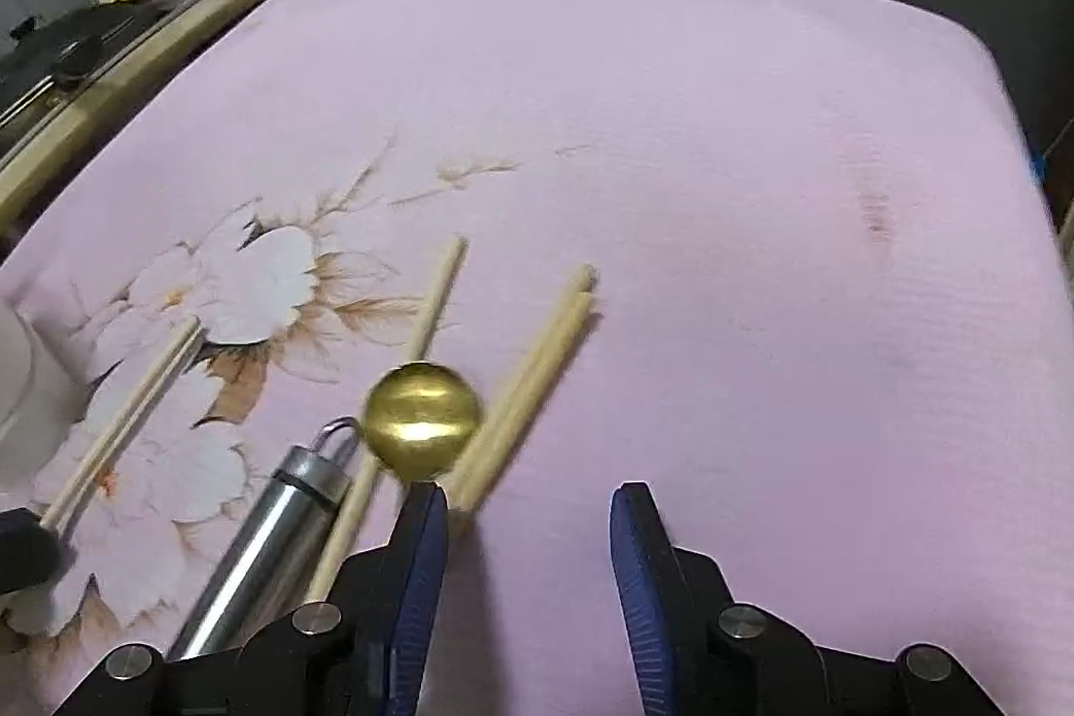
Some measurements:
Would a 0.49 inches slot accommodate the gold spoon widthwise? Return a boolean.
False
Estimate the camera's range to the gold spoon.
5.6 inches
